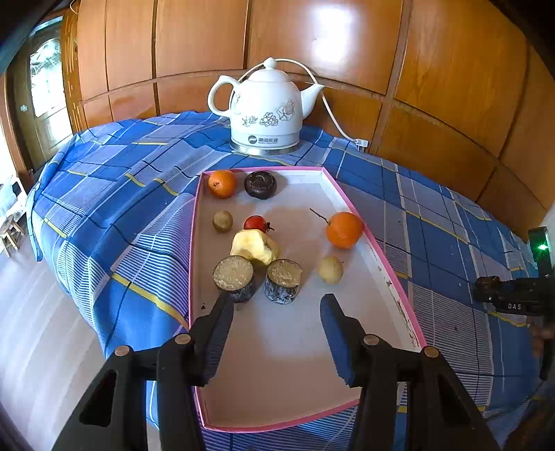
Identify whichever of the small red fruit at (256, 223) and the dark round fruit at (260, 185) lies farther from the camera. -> That would be the dark round fruit.
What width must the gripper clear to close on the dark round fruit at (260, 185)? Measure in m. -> Just about 0.045 m.
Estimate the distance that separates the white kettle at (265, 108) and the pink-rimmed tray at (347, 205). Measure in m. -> ~0.231 m
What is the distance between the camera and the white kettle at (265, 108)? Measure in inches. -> Around 12.9 in.
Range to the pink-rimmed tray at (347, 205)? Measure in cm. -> The depth is 26.0 cm.
